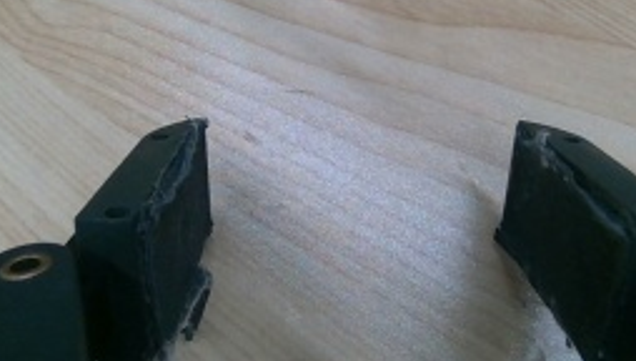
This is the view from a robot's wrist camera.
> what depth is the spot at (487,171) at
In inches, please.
It's 4.4 in away.
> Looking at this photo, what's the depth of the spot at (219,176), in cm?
Approximately 11.2 cm.
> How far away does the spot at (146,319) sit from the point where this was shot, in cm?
6.8 cm.
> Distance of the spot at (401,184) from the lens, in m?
About 0.112 m.
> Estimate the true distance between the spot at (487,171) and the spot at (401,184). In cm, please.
They're about 1.8 cm apart.
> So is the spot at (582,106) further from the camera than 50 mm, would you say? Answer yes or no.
yes
